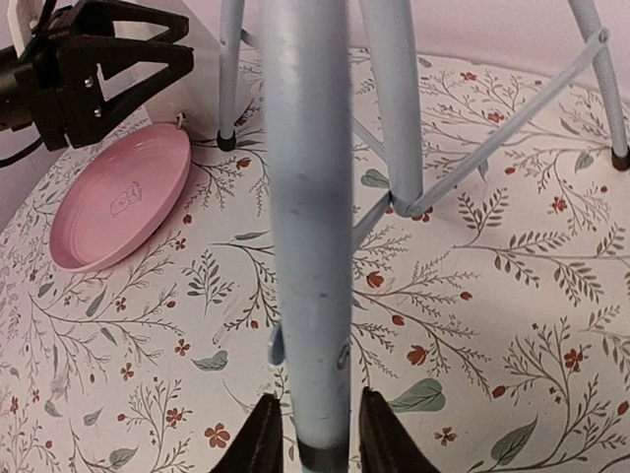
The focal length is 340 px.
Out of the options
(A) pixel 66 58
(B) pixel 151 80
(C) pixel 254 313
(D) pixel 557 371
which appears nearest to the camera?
(A) pixel 66 58

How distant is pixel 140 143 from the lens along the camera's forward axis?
35.7 cm

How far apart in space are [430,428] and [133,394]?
20.1 centimetres

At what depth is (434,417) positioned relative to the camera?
15.4 centimetres

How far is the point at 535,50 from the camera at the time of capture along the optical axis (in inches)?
11.73

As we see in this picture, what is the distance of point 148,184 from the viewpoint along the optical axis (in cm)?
32.5

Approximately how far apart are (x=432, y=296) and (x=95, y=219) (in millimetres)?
344

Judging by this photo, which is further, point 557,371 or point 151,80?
point 151,80

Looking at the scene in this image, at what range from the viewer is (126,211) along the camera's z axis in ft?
1.021

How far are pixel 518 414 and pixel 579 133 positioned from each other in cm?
24.7

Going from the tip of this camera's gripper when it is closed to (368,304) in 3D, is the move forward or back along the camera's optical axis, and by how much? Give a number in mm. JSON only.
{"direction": "forward", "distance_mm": 108}

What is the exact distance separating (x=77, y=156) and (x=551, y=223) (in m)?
0.635

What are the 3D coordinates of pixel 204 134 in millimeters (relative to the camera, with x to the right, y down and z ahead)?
(-122, -109, 343)

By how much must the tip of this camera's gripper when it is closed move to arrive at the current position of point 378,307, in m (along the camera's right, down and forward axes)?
(0.036, -0.008, 0.105)

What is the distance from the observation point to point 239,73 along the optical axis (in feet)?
1.420

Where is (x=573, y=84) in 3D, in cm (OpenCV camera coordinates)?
(28.4, -16.6, 26.9)

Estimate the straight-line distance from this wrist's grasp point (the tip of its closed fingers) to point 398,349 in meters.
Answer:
0.100

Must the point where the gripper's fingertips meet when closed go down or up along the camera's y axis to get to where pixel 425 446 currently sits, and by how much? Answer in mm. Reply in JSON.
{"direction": "down", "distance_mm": 59}

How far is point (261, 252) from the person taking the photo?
0.801 ft

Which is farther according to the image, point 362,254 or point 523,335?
point 362,254

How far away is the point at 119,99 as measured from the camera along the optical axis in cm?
16.8

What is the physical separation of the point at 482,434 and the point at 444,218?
0.466 feet

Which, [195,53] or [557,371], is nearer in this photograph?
[557,371]

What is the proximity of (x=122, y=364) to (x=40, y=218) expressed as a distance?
1.091ft

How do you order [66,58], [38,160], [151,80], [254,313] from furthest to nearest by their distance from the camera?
[38,160], [254,313], [151,80], [66,58]

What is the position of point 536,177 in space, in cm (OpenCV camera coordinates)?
(17.1, -4.4, 21.9)

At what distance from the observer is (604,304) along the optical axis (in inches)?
6.09
